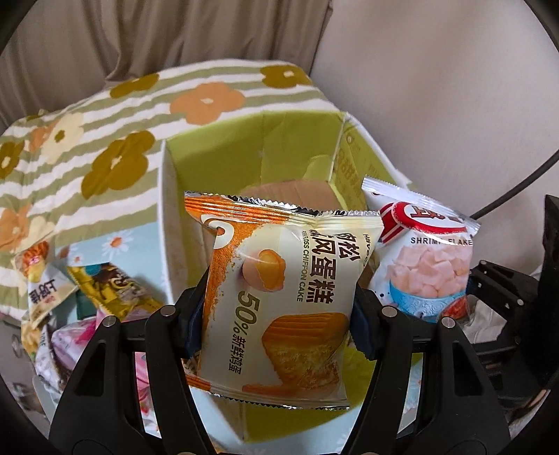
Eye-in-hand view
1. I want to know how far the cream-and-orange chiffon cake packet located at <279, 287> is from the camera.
3.2 in
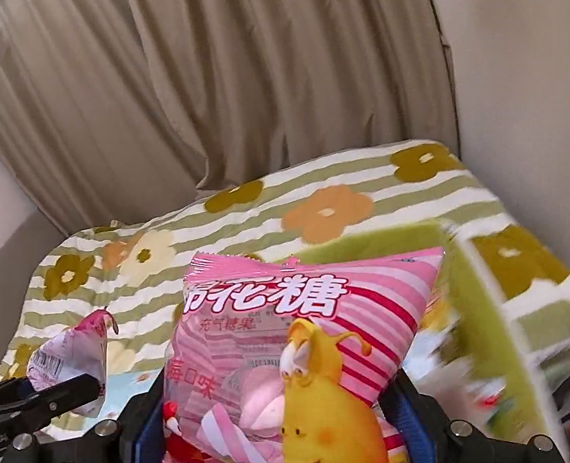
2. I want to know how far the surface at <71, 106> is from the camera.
46.1 in
